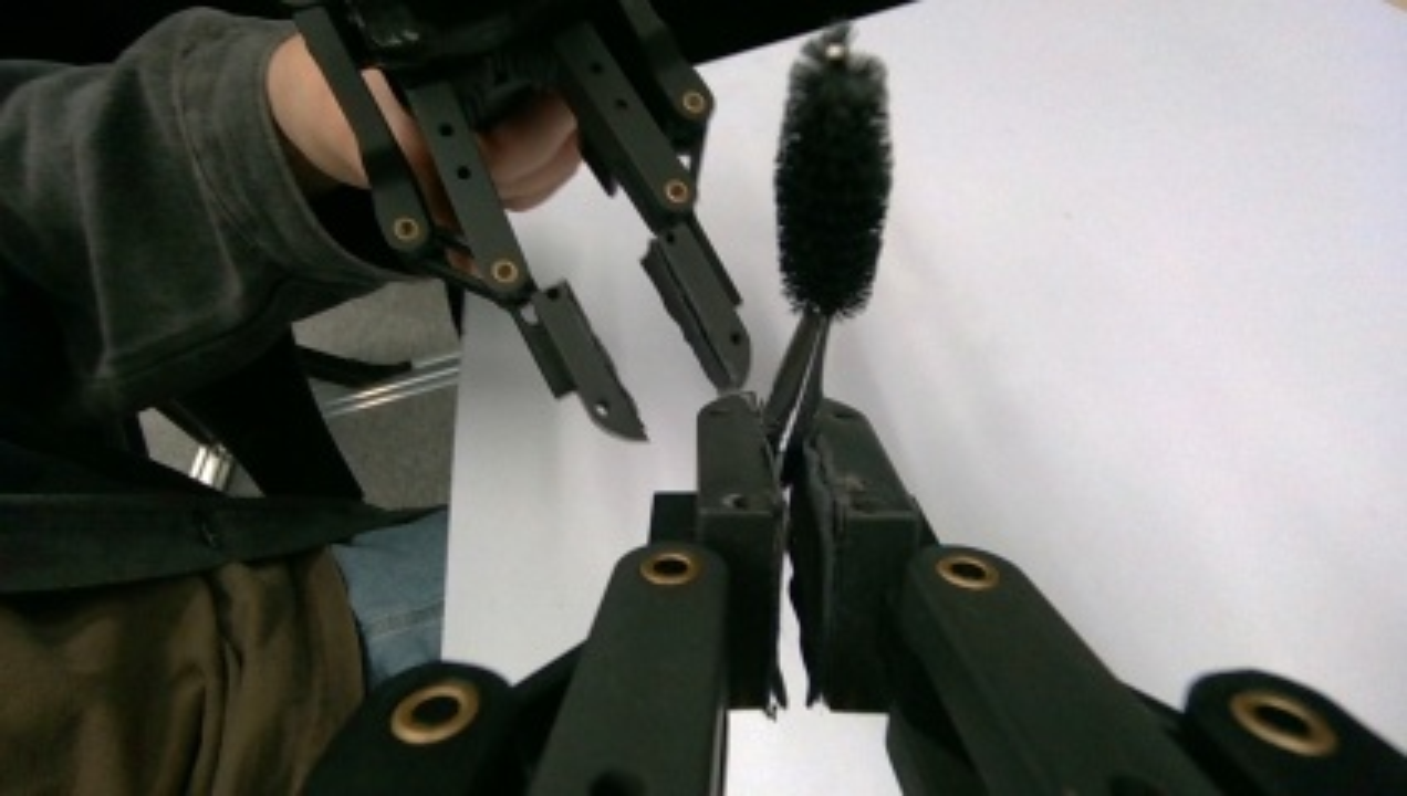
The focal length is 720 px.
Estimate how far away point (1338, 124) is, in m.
0.321
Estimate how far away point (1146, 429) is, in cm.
25.0
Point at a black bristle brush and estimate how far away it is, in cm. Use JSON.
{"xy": [834, 147], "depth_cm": 7.9}
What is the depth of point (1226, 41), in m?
0.378
